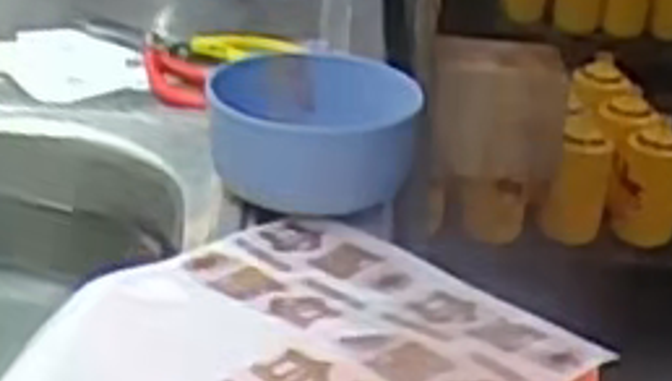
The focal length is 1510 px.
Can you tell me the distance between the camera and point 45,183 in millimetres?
868

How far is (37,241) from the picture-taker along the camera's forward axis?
2.874 ft

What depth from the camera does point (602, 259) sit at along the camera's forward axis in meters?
2.274

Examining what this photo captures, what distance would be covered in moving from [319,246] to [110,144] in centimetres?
17.8

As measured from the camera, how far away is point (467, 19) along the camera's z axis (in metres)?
1.680

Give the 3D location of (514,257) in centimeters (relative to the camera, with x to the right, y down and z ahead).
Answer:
(26.1, 9.7, 221.7)

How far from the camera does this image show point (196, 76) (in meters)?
0.950

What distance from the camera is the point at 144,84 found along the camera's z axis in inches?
36.75

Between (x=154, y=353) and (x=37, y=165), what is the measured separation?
29.2cm

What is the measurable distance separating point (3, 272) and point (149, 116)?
0.124 meters

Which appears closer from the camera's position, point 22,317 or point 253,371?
point 253,371

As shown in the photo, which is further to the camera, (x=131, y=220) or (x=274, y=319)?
(x=131, y=220)

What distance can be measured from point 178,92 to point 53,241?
12.4 centimetres

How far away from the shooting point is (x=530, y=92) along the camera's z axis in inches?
45.49

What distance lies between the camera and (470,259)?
88.49 inches

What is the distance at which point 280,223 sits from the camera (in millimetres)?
756

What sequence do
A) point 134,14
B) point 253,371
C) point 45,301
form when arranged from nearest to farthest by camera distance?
point 253,371, point 45,301, point 134,14

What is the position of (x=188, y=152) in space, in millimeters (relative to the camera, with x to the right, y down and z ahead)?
(-83, -21, 850)

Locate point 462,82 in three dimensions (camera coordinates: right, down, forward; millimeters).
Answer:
(94, -80, 1123)

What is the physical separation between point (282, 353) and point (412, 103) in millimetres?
195

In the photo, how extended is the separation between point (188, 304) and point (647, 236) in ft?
5.829

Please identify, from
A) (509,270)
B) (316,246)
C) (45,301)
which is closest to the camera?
(316,246)
